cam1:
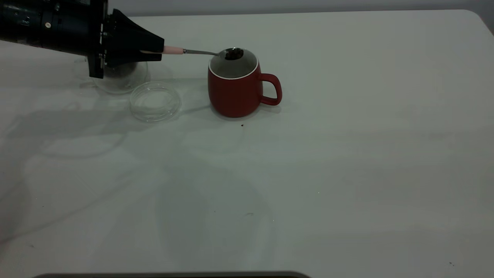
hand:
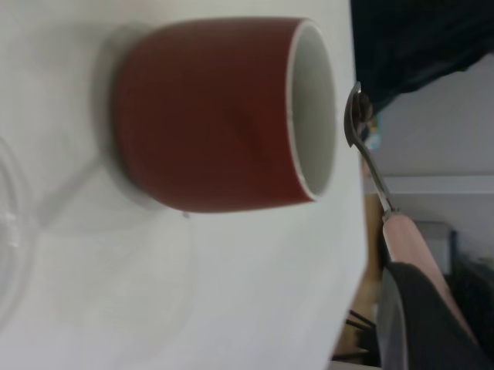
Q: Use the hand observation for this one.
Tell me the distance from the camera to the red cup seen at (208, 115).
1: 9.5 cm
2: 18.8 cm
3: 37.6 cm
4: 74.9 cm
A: 2: 18.8 cm
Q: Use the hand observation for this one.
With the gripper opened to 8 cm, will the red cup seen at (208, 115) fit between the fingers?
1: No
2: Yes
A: 1: No
